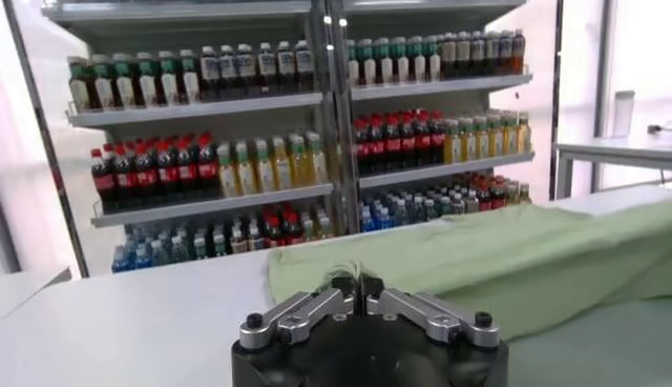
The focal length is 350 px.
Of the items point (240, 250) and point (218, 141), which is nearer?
point (240, 250)

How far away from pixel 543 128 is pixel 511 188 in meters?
0.385

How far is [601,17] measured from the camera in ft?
7.397

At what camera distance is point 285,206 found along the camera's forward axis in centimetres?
158.8

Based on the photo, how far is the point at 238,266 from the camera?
0.527 metres

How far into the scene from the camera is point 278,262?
0.519m

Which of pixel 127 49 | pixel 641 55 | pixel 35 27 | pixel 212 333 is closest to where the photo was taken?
pixel 212 333

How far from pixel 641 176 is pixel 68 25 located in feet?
11.770

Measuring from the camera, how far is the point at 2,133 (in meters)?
1.690

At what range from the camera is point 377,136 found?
146.1cm

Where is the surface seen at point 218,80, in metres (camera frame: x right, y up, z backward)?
(-0.442, 0.445, -1.299)

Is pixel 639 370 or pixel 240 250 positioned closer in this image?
pixel 639 370

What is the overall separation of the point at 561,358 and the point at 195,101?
1322mm

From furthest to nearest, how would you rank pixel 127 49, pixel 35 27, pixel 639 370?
1. pixel 127 49
2. pixel 35 27
3. pixel 639 370

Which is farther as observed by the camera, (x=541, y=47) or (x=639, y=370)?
(x=541, y=47)

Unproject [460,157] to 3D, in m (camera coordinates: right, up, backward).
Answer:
(0.561, 0.188, -1.561)

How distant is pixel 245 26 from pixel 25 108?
1211 mm

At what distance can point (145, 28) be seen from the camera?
135.5 centimetres

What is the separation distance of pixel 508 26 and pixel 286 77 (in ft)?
3.992

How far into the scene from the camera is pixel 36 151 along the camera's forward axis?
175.8cm

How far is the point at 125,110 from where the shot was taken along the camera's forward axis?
1.212 metres

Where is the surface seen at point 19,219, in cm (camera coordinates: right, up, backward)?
(-166.9, -10.6, -180.8)

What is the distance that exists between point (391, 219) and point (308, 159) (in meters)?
0.442
